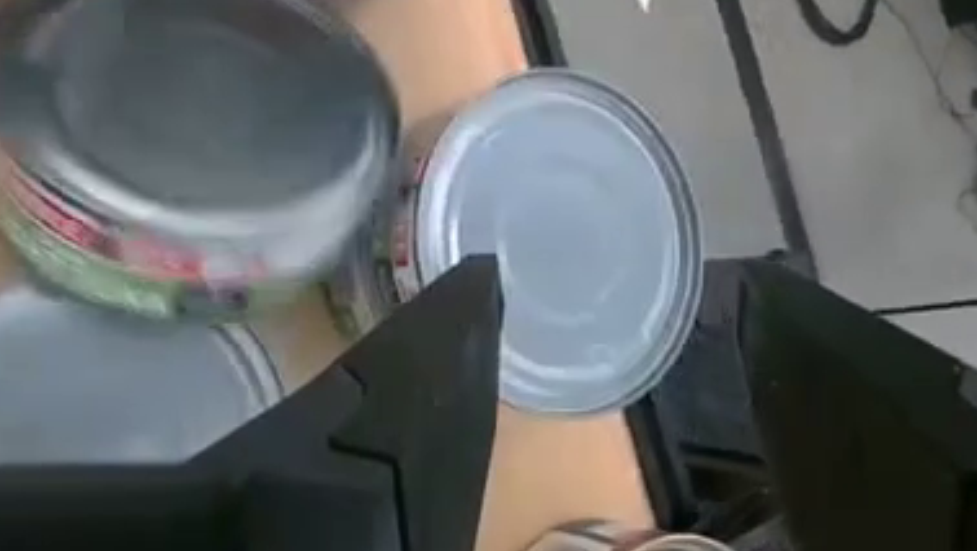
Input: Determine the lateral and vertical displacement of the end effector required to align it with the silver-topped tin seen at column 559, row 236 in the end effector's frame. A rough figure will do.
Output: 8 mm to the left, then 36 mm down
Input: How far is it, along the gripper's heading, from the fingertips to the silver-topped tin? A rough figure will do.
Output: 89 mm
